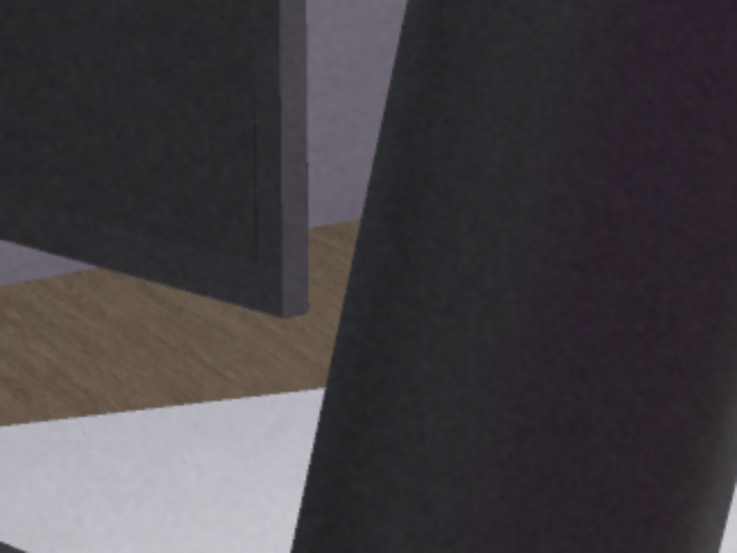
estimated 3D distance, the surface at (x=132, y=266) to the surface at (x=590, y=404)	45.5cm
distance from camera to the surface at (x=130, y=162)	74.5cm
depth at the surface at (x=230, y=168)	71.6cm
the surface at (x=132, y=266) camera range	75.2cm
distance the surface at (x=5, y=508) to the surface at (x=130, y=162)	32.3cm
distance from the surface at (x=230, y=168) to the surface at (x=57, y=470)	39.0cm
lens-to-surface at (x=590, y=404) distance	30.4cm
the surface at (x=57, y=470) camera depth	108.6cm
